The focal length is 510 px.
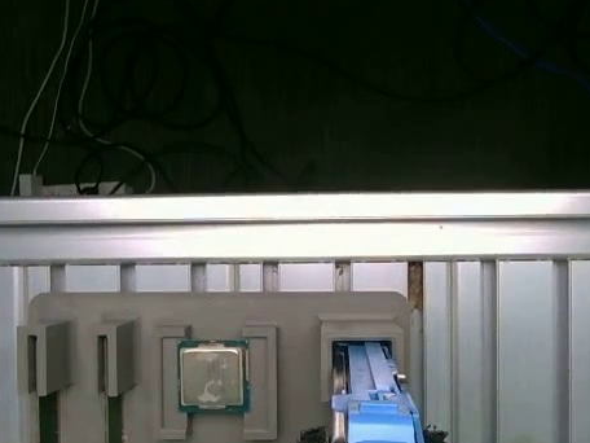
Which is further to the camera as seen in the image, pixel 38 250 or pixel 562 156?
pixel 562 156

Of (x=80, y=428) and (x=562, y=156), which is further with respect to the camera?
(x=562, y=156)

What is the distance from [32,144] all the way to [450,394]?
115.6 centimetres

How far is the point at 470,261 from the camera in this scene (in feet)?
0.903

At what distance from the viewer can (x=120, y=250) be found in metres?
0.289

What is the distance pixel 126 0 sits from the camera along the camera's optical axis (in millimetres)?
1173

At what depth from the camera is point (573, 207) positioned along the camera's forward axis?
0.887ft

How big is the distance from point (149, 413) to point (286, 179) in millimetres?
868

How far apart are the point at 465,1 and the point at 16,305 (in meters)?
1.095

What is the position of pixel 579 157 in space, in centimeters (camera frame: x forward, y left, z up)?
(107.8, -61.7, 14.0)

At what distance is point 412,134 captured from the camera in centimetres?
110.2

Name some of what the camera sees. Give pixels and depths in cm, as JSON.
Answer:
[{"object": "grey holder", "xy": [110, 318], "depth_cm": 27.7}, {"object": "disk", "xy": [371, 381], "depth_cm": 17.6}, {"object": "ribbed table", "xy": [562, 349], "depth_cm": 26.8}, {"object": "processor chip", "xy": [214, 376], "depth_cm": 26.2}]

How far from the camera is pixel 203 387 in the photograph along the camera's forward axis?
0.862 ft

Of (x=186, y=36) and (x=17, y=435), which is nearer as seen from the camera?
(x=17, y=435)

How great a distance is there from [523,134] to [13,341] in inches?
41.73

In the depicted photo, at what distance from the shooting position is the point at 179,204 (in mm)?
288

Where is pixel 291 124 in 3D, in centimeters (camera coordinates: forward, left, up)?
(112.3, 0.5, 20.7)

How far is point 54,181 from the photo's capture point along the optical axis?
1.169 m
